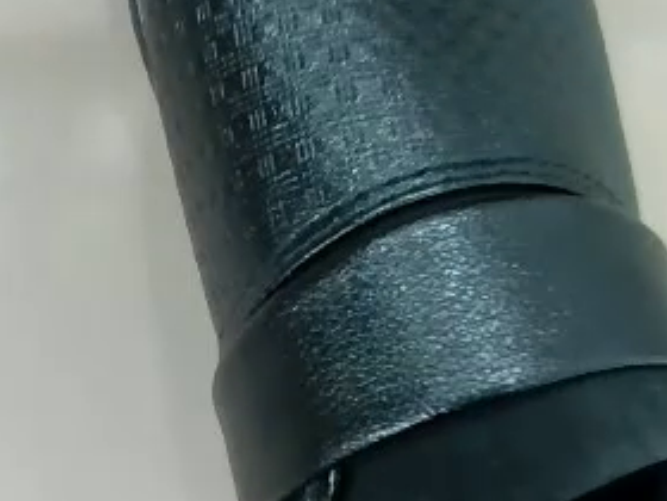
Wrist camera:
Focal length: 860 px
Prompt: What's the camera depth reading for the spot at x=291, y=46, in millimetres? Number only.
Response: 110

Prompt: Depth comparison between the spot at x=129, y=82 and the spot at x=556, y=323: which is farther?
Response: spot at x=129, y=82

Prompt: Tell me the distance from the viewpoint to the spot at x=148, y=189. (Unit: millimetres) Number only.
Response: 224

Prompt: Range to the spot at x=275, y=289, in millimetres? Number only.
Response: 103

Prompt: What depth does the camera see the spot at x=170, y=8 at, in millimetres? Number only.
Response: 121

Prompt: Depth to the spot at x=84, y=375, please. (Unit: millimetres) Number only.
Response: 232

